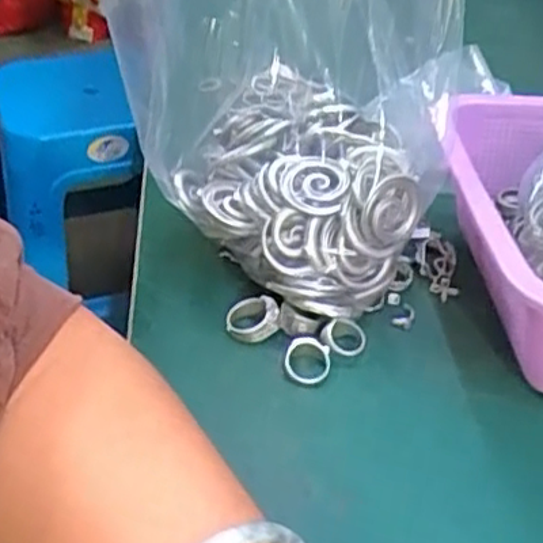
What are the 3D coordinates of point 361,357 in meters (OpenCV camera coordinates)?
(0.047, 0.045, 0.407)

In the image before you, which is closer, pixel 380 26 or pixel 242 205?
pixel 380 26

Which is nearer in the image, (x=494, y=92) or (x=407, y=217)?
(x=407, y=217)

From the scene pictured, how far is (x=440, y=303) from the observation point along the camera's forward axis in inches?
17.73

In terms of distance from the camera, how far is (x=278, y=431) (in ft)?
1.191

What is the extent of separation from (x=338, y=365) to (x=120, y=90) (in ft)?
2.931

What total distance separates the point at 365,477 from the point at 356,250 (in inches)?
4.59

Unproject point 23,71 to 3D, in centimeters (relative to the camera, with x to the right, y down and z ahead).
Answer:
(-37.8, -30.6, 120.2)

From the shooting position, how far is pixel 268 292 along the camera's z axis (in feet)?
1.366

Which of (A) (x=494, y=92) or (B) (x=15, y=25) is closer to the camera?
(A) (x=494, y=92)

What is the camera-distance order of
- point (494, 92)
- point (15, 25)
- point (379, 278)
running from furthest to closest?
point (15, 25) → point (494, 92) → point (379, 278)

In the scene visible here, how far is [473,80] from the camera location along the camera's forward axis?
0.519m

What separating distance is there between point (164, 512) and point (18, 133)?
952 mm

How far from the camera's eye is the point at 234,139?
48.6 cm

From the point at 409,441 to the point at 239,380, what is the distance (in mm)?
88

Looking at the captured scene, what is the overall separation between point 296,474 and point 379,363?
90 millimetres

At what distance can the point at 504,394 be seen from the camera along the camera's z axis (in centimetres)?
39.6

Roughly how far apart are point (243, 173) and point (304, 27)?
101 mm

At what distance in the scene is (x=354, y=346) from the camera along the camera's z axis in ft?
1.330

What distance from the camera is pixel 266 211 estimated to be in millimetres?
411

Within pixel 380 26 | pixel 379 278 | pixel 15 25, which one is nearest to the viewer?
pixel 380 26

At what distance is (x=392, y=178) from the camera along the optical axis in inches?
15.59

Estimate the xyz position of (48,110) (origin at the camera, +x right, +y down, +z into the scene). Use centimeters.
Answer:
(-32.7, -23.6, 115.3)
